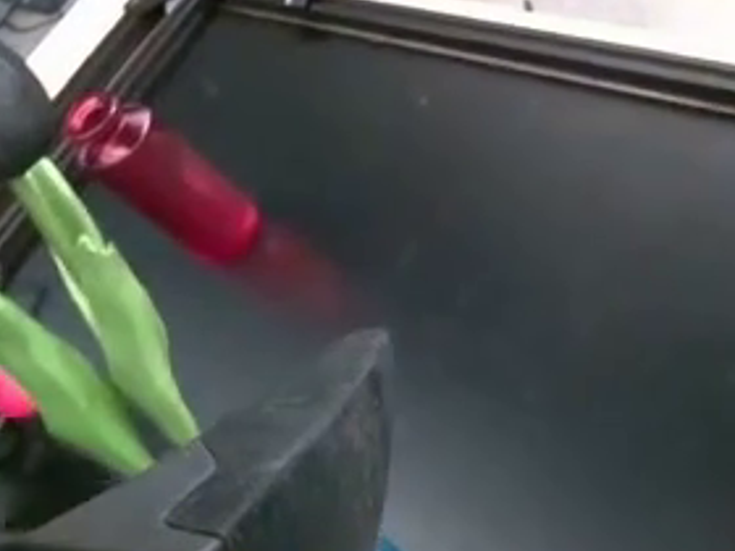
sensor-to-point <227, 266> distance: 60 cm
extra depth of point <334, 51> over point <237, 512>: 60 cm
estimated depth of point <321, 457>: 8 cm
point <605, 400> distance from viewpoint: 42 cm
